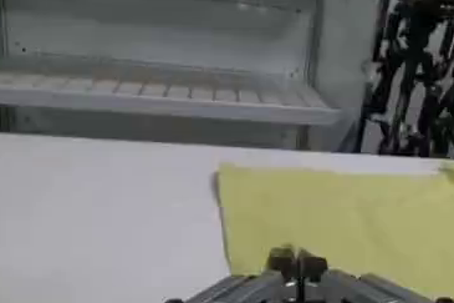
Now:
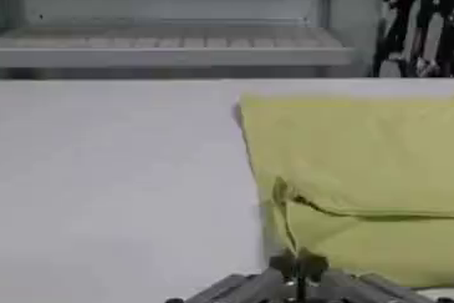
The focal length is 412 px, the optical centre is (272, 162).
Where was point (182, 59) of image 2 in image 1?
[164, 108]
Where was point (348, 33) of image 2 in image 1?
[333, 93]
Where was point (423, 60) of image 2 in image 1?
[405, 125]
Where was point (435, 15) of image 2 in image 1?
[418, 84]
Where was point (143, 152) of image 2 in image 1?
[112, 233]
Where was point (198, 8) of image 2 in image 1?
[186, 55]
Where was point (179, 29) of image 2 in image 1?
[165, 75]
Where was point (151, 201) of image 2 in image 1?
[114, 302]
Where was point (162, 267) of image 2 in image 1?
out of view
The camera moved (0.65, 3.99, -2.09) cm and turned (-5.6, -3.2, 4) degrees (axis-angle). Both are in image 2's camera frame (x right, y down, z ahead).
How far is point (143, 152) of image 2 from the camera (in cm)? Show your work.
Same point in image 1: (112, 233)
Lens distortion: small
With the camera's turn undone = (112, 233) rotated by (5.6, 3.2, -4) degrees = (144, 201)
Shift in y = 201 - 152 = 49 px
Pixels from centre = 201 - 162 = 39 px
Depth = (focal length · move down - pixels from centre · move ahead) / shift = (412 · 3.99 - 39 · (-2.09)) / 49 = (1643.88 - (-81.51)) / 49 = 1725.39 / 49 = 35.2 cm
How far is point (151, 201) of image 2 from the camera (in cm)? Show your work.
Same point in image 1: (114, 302)
Lens distortion: small
With the camera's turn undone = (114, 302) rotated by (5.6, 3.2, -4) degrees = (152, 266)
Shift in y = 266 - 201 = 65 px
Pixels from centre = 266 - 162 = 104 px
Depth = (focal length · move down - pixels from centre · move ahead) / shift = (412 · 3.99 - 104 · (-2.09)) / 65 = (1643.88 - (-217.36)) / 65 = 1861.24 / 65 = 28.6 cm
